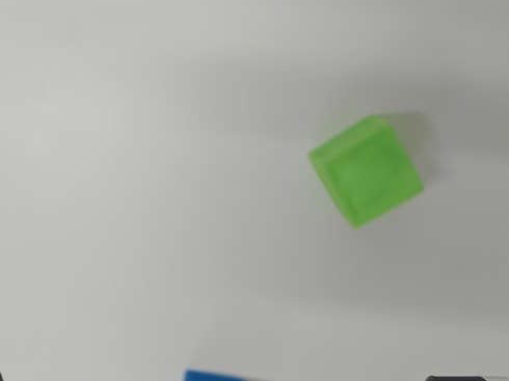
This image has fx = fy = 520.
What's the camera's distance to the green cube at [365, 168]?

364 mm

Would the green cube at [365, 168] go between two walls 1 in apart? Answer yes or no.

No

